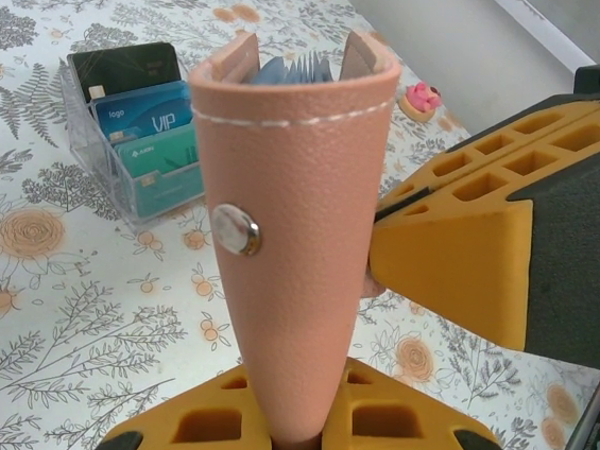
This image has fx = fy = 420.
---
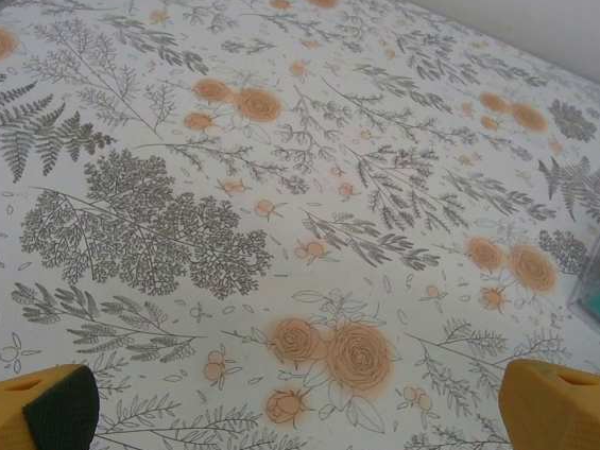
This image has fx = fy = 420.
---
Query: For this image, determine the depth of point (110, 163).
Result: Approximately 29.2 cm.
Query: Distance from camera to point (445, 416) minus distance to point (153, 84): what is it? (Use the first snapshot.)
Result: Approximately -27.5 cm.
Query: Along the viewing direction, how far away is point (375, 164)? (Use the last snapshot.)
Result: Approximately 35.5 cm.
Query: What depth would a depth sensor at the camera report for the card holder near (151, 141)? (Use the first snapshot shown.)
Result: Approximately 31.7 cm.
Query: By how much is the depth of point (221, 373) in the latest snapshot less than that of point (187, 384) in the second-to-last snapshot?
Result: 4.2 cm.
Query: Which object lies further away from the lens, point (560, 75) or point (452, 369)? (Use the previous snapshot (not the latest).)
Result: Point (560, 75).
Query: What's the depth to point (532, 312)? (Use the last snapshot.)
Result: Approximately 31.4 cm.
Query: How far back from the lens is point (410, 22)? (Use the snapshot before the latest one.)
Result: Approximately 79.3 cm.
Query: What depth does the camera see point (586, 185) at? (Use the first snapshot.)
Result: Approximately 7.8 cm.
